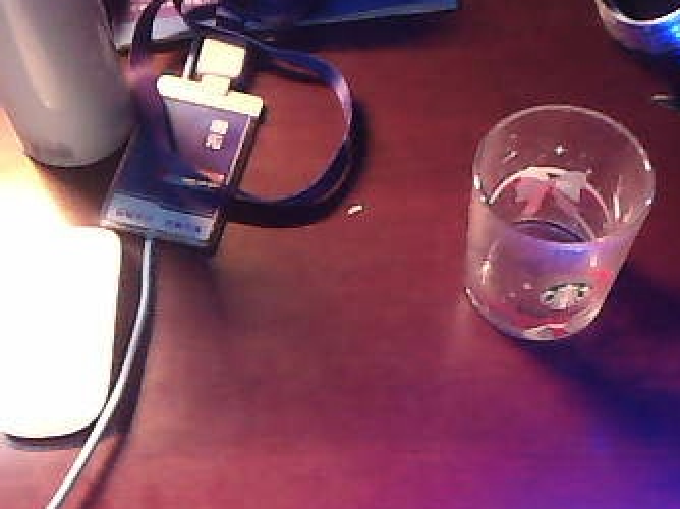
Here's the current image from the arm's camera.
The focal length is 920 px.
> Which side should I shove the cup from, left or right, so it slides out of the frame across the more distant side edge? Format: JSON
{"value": "right"}
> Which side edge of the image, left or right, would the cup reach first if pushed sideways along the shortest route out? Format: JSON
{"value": "right"}
